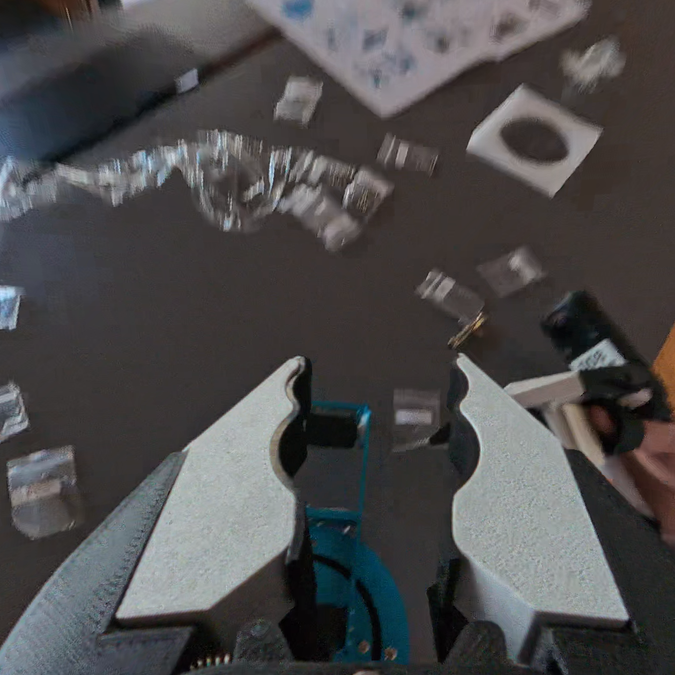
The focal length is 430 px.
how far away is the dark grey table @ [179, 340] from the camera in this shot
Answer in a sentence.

That's 39.1 cm.

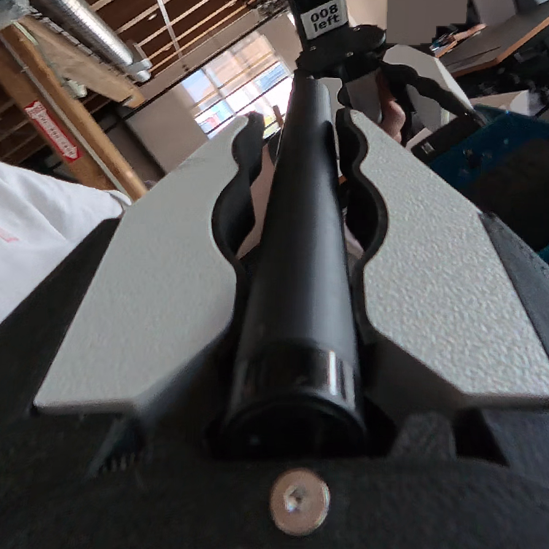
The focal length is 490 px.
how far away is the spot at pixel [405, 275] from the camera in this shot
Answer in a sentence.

That's 8.2 cm.

